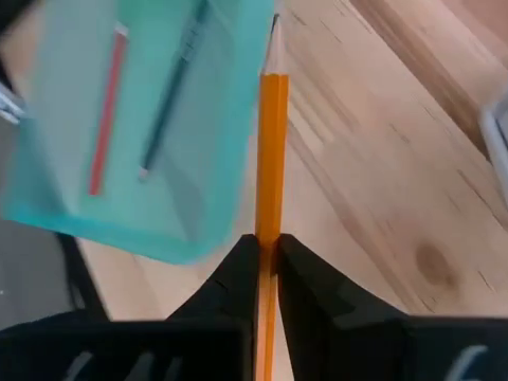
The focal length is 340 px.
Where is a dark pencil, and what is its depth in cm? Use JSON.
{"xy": [195, 26], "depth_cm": 30.5}
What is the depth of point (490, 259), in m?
0.212
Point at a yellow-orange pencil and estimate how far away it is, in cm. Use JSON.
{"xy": [272, 120], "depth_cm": 9.0}
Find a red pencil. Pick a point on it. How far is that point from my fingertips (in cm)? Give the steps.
Where the fingertips would meet: at (271, 249), depth ≈ 10.9 cm
Red pencil: at (120, 30), depth ≈ 33.5 cm
Forward = object depth − fingertip depth = 33.5 − 10.9 = 22.6 cm
Right of the fingertips ≈ -12.7 cm
Down from the fingertips ≈ -17.6 cm
Distance = √(forward² + right² + down²) = √(22.6² + (-12.7)² + (-17.6)²) = 31.3 cm
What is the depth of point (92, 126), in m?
0.333
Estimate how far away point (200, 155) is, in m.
0.290
